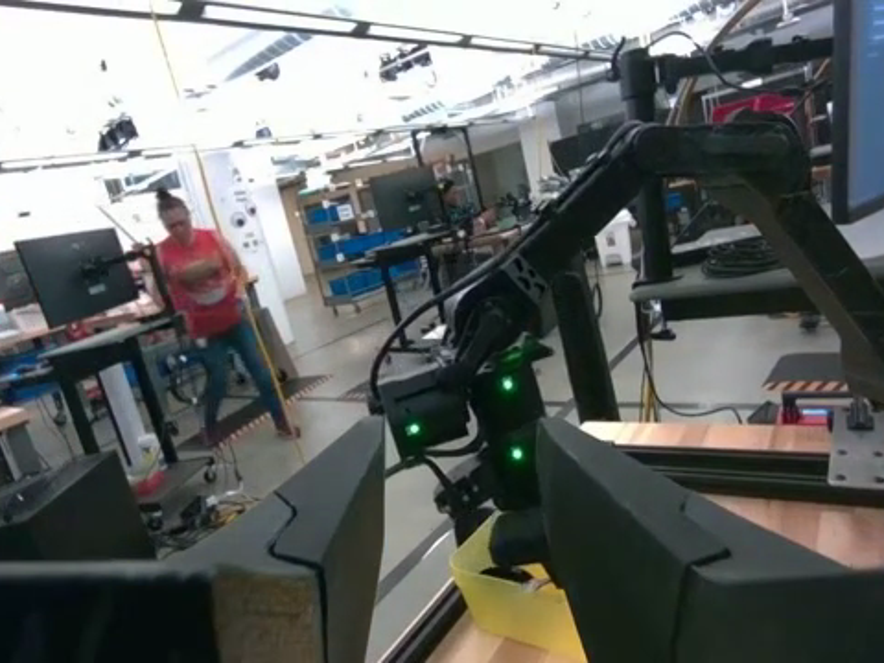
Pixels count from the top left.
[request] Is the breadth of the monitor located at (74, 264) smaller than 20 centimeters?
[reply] no
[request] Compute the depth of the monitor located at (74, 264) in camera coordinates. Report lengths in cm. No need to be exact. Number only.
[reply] 293
